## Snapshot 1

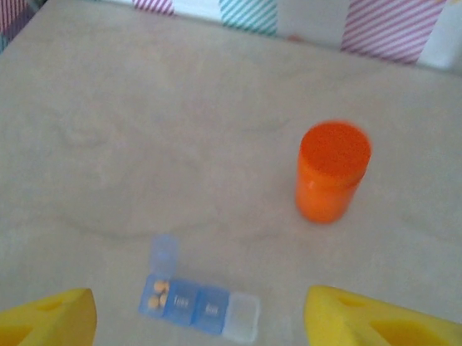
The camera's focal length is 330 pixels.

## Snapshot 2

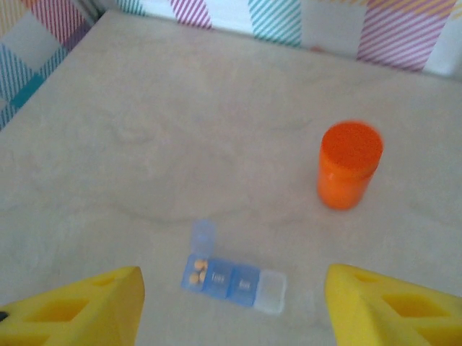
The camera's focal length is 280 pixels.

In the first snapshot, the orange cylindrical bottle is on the right.
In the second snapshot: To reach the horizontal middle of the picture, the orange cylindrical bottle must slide left.
